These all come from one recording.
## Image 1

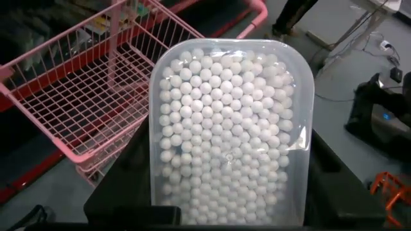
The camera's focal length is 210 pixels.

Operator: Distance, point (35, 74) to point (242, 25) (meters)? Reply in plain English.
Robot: Approximately 1.625 metres.
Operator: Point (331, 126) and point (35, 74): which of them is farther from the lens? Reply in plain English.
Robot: It would be point (331, 126).
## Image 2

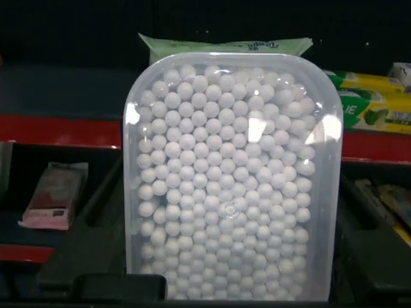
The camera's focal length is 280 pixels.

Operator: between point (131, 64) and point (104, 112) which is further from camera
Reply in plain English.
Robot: Point (131, 64) sits farther back.
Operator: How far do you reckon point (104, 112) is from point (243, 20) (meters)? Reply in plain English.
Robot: Straight line: 0.361 metres.
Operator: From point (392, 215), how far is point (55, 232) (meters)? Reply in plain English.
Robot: About 0.877 metres, straight-line.
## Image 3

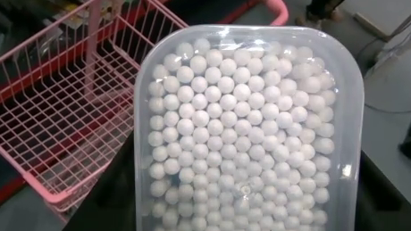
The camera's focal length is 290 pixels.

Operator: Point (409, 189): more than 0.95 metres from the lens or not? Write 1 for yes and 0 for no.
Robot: 1
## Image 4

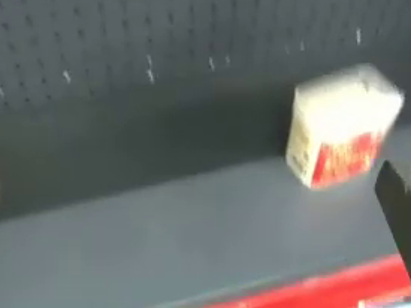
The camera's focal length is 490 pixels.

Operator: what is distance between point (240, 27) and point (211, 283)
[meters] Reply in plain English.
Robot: Best guess: 0.315 metres.
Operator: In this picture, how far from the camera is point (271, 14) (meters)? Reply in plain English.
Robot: Depth: 0.595 metres.
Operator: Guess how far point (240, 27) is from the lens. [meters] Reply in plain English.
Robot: About 0.592 metres from the camera.
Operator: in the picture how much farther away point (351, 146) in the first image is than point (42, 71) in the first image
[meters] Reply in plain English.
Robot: The gap is 0.804 metres.
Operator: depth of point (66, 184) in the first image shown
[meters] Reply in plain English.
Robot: It's roughly 1.008 metres from the lens.
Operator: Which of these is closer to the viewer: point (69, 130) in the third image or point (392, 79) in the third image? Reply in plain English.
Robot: Point (69, 130) in the third image is the nearer one.
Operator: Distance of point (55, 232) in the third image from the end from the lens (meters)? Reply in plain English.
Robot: I'd estimate 0.696 metres.
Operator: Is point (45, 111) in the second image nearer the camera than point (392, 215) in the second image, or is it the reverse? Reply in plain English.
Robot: The closer one is point (45, 111) in the second image.
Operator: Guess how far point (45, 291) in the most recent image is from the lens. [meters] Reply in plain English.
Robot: Looks like 0.399 metres.
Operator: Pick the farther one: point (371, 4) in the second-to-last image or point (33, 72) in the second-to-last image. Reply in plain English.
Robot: Point (371, 4) in the second-to-last image, I'd say.
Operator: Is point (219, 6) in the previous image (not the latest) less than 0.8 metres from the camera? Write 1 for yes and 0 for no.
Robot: 0
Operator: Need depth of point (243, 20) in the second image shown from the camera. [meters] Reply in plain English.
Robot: Roughly 0.564 metres.
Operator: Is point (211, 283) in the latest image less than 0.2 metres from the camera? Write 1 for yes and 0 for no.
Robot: 0
